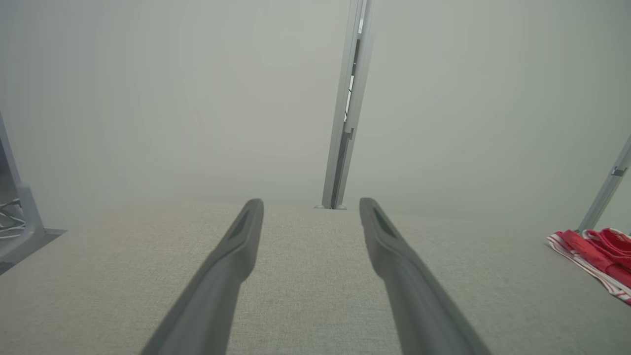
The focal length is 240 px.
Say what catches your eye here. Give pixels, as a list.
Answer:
- small red garment (594, 254)

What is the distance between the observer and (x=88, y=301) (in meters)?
0.237

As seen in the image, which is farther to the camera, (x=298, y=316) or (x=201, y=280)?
(x=298, y=316)

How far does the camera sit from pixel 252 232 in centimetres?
8.8

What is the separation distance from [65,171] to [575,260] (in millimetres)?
1281

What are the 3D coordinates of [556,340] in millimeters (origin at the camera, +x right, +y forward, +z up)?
(265, 252, -169)

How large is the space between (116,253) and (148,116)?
50.2cm

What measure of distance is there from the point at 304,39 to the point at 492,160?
0.699 m

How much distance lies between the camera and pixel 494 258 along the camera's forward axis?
39.1 centimetres

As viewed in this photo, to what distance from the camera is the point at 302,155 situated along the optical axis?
0.737 meters

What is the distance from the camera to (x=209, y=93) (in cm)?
65.2

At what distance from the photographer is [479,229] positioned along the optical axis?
0.500m

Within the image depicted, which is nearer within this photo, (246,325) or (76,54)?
(246,325)

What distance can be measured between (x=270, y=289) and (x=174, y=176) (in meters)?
0.618

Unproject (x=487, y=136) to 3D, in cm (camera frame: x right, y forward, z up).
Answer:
(54.1, 75.5, 16.5)

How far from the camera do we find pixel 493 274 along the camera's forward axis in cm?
34.9

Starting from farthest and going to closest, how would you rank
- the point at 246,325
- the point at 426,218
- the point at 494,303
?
the point at 426,218, the point at 494,303, the point at 246,325

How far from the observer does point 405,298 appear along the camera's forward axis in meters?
0.063
